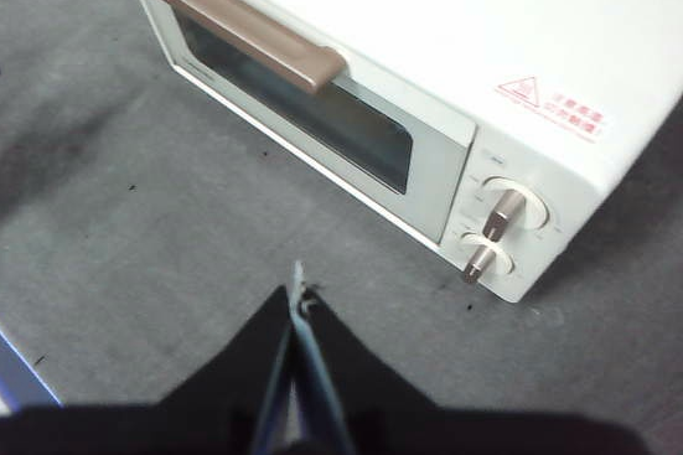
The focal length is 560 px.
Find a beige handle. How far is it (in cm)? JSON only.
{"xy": [304, 63], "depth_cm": 29.8}
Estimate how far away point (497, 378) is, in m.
0.40
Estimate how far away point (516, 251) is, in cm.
33.1
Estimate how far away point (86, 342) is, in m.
0.44
